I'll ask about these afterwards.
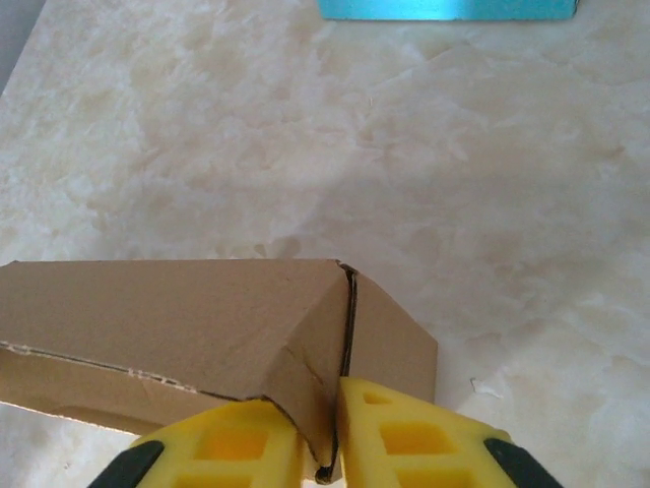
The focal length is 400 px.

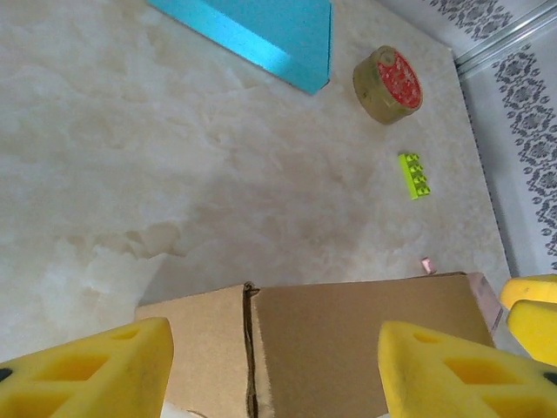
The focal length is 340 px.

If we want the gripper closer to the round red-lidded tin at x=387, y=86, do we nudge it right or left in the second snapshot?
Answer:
right
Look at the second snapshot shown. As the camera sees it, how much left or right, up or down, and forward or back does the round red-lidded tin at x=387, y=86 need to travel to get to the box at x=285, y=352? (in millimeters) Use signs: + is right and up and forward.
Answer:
-142, -207, -315
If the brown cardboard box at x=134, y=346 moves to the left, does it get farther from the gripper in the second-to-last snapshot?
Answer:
yes
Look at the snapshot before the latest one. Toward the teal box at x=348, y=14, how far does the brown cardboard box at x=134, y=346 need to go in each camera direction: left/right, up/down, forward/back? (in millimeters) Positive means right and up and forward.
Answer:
65, 220, 242
